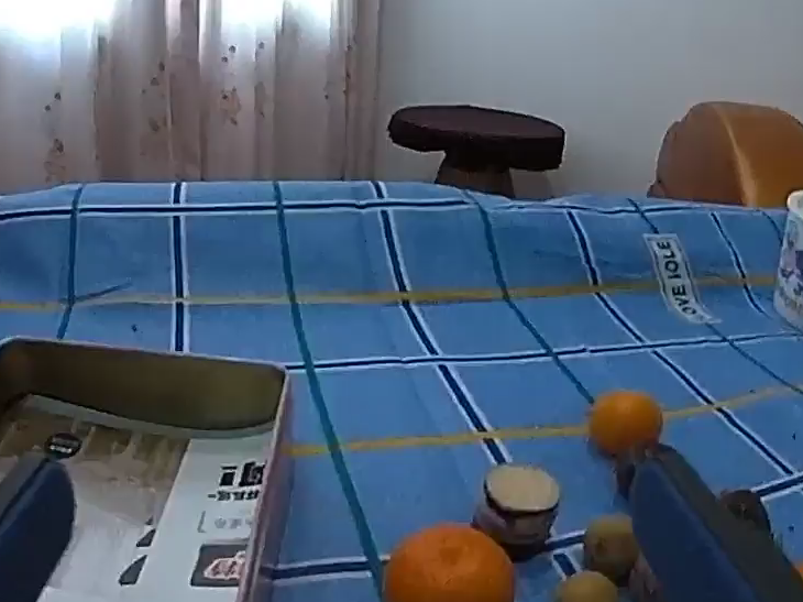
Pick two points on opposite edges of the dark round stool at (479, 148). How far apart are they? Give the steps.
True span: about 58.5 cm
Edges: (388, 132), (560, 163)
Apparent span = sqrt((560 - 388)^2 + (163 - 132)^2) = 175 px
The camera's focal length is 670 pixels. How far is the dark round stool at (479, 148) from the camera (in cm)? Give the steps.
Depth = focal length * true span / apparent span = 670 * 58.5 / 175 = 224.0 cm
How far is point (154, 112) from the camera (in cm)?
143.8
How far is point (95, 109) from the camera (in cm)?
136.1
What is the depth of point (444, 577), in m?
0.21
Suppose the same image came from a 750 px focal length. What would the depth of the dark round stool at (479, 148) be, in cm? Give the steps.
Depth = focal length * true span / apparent span = 750 * 58.5 / 175 = 250.7 cm
